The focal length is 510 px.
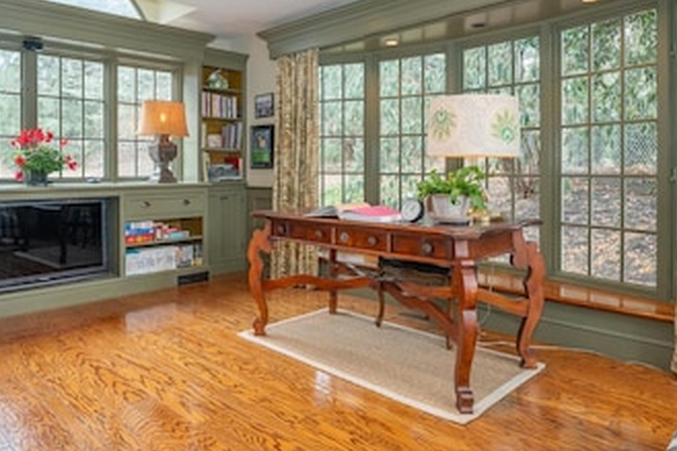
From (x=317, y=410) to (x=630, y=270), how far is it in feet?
7.48

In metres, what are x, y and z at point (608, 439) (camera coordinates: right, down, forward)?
(1.04, 0.83, 2.29)

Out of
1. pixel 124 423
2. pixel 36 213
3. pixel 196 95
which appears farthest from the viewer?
pixel 196 95

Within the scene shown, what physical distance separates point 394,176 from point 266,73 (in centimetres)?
174

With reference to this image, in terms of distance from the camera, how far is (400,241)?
256 centimetres

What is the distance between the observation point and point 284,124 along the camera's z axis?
4619mm

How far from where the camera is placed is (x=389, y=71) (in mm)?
4391

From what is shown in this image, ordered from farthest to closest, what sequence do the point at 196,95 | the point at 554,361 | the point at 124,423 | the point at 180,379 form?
the point at 196,95, the point at 554,361, the point at 180,379, the point at 124,423

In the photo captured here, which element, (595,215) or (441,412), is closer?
(441,412)

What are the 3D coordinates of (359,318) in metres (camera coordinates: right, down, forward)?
(0.11, 0.64, 3.77)

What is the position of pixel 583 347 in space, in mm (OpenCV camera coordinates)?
(1393, 685, 3293)

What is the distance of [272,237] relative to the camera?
10.5ft

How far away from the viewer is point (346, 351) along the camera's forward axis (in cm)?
311

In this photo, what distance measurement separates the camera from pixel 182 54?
4500 millimetres

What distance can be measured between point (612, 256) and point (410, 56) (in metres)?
2.09

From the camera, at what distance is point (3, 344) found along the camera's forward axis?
294cm

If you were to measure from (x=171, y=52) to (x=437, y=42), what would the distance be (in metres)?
2.37

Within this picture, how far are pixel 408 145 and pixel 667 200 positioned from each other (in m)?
1.77

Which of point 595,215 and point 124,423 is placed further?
point 595,215

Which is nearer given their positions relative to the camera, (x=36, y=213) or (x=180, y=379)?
(x=180, y=379)

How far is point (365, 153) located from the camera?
4.49 metres

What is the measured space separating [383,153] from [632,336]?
218 cm

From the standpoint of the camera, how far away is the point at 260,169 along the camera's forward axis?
512cm
